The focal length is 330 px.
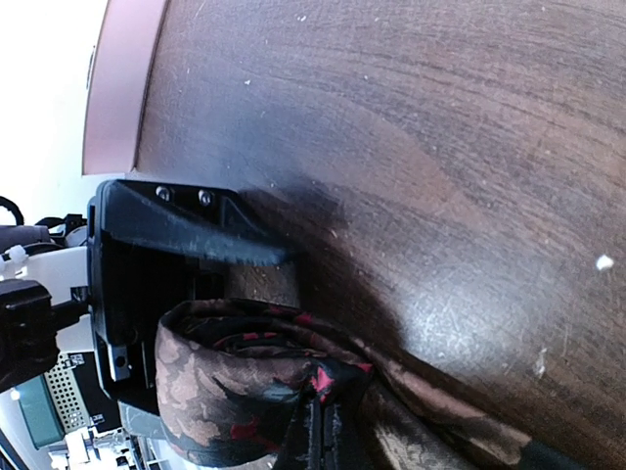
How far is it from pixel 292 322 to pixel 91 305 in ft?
0.328

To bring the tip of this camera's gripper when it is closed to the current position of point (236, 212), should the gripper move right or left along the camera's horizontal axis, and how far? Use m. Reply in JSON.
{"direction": "left", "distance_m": 0.036}

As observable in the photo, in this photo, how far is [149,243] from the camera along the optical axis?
0.106 meters

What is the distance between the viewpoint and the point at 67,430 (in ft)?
1.946

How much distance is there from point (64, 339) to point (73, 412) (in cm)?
84.1

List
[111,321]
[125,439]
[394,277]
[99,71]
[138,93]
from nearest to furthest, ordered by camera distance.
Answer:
[394,277] < [111,321] < [99,71] < [138,93] < [125,439]

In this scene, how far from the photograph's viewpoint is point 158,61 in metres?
0.338

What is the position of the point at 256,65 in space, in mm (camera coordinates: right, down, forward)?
(-29, -81, 144)

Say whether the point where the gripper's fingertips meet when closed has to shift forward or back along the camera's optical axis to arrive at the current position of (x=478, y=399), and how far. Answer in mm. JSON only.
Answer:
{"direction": "back", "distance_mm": 25}

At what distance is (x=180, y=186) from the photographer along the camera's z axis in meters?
0.136

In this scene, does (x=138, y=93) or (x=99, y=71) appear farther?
(x=138, y=93)

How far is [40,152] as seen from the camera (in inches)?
18.83

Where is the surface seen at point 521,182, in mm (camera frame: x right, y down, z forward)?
(43, -11, 60)

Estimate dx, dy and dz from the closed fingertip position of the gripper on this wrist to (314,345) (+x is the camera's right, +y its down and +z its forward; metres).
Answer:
(-0.003, -0.021, 0.005)

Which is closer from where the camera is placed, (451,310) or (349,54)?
(451,310)

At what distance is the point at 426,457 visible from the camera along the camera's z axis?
74 millimetres

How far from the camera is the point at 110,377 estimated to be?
13.1 centimetres

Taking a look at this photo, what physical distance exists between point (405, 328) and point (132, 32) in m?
0.460

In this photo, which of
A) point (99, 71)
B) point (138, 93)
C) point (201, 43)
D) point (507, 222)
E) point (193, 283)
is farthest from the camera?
point (138, 93)

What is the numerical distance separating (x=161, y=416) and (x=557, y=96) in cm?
14.0

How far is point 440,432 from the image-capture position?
0.075 m

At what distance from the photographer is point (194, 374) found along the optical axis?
8.2 centimetres

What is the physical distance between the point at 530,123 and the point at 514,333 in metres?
0.045

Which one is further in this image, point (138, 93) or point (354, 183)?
point (138, 93)

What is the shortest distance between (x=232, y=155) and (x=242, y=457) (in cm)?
13.7

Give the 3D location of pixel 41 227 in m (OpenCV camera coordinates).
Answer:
(-0.173, -0.003, 0.158)

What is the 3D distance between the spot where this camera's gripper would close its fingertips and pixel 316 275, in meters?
0.046
